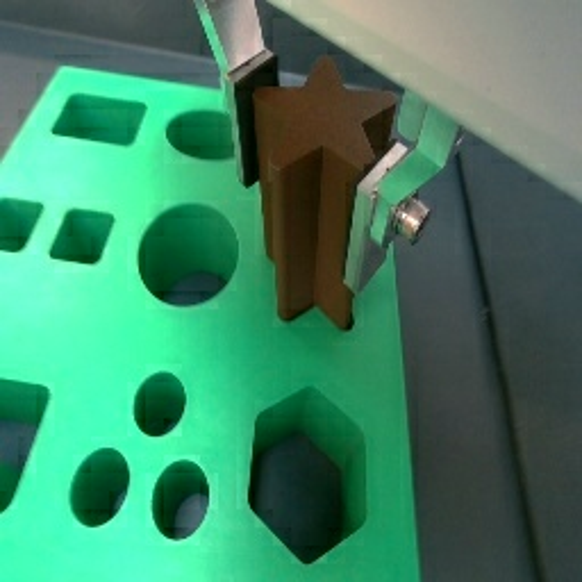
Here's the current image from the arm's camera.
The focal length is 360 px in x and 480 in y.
Input: Report the depth value at the surface at (98, 317).
Output: 16 centimeters
Input: The surface at (194, 219) vs the surface at (410, 551): is the first one nearer the camera?
Output: No
Input: distance from camera to the surface at (298, 517)?
Output: 17 centimeters
Input: i need the depth for the surface at (524, 53)
Output: 6 centimeters
Input: Estimate how far the surface at (123, 401) lies from the surface at (410, 551) in the physical scene.
Output: 12 centimeters
